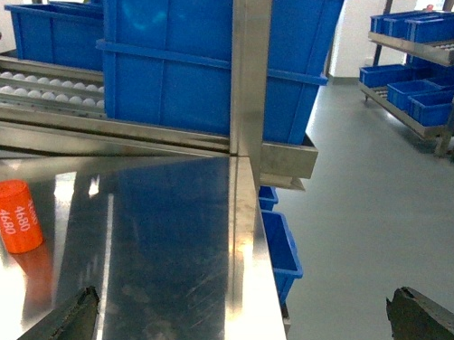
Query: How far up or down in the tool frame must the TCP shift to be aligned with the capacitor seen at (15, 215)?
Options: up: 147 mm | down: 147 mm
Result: down: 147 mm
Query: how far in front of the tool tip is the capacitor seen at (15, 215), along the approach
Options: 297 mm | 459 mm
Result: 297 mm
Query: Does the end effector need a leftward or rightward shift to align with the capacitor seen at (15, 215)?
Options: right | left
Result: left
